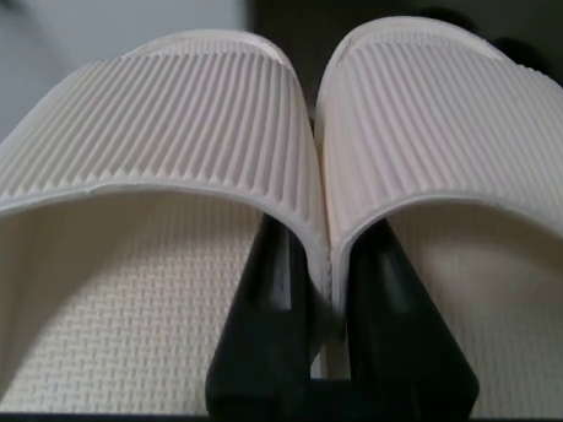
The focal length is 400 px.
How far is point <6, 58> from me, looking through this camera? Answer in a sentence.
Seen from the camera, point <6, 58> lies at a depth of 42.0 inches.
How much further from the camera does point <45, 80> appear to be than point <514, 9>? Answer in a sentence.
Depth-wise, point <45, 80> exceeds point <514, 9> by 22.1 inches.
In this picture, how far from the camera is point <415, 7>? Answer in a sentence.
From the viewpoint of this photo, point <415, 7> is 19.7 inches away.
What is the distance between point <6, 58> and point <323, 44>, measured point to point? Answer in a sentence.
Measured point to point, point <6, 58> and point <323, 44> are 39.1 inches apart.
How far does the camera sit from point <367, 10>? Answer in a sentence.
Point <367, 10> appears at a camera distance of 19.5 inches.
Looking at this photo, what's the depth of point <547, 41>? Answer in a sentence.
The distance from the camera to point <547, 41> is 18.4 inches.
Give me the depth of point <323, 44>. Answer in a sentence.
Seen from the camera, point <323, 44> lies at a depth of 19.1 inches.
